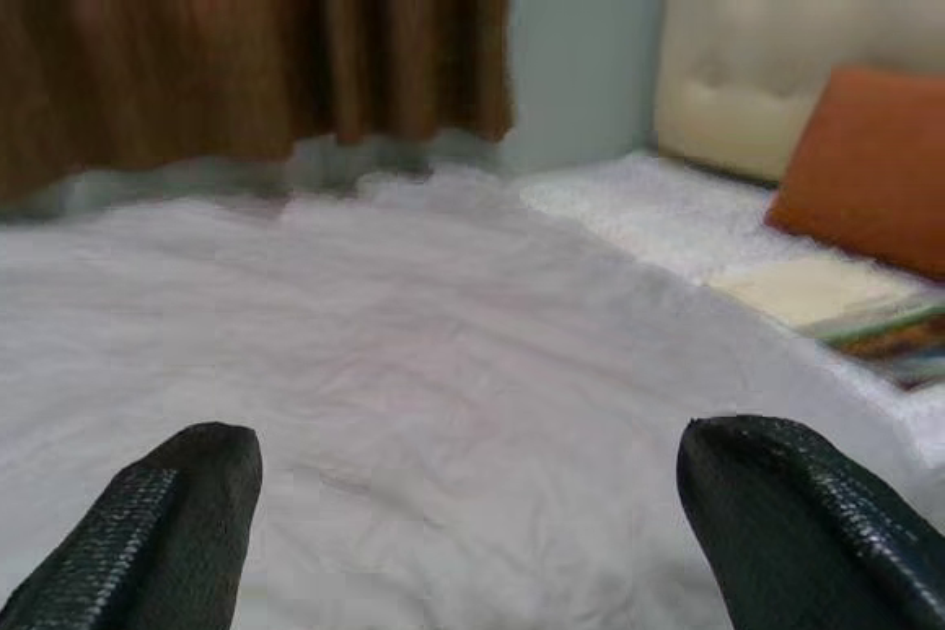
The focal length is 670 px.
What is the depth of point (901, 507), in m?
0.068
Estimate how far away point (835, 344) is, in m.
0.704
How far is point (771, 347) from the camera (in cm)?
70.4
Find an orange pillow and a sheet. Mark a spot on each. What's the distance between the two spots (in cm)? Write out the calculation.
Orange pillow: at (864, 186), depth ≈ 85.6 cm
Sheet: at (479, 598), depth ≈ 39.2 cm
Gap in the image plane ≈ 66.4 cm
Depth gap = 85.6 - 39.2 = 46.4 cm
Total distance = √(gap in the image plane² + depth gap²) = √(66.4² + 46.4²) = 81.0 cm
